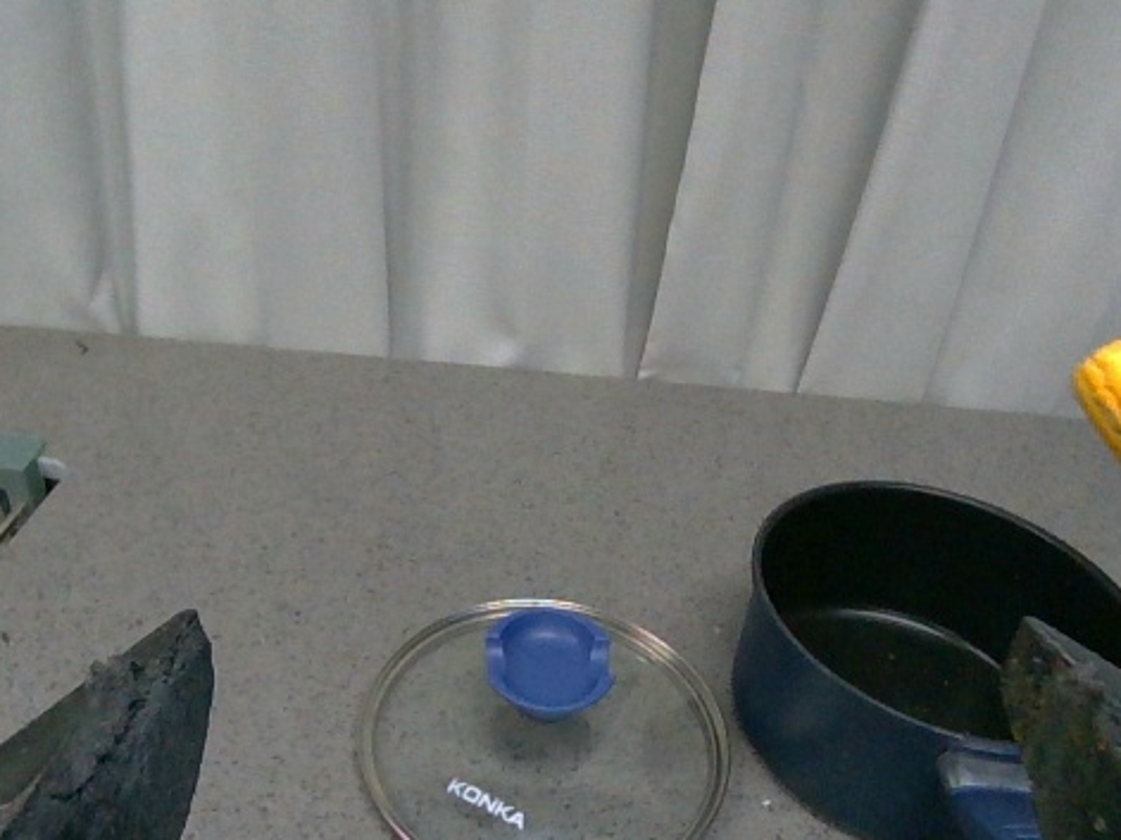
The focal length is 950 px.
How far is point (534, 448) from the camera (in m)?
0.656
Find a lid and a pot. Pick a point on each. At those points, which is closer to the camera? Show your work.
Lid: at (543, 746), depth ≈ 43.9 cm
Pot: at (891, 588), depth ≈ 51.0 cm
Depths: 43.9 < 51.0
Closer: lid
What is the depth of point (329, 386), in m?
0.708
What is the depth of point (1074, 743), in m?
0.087
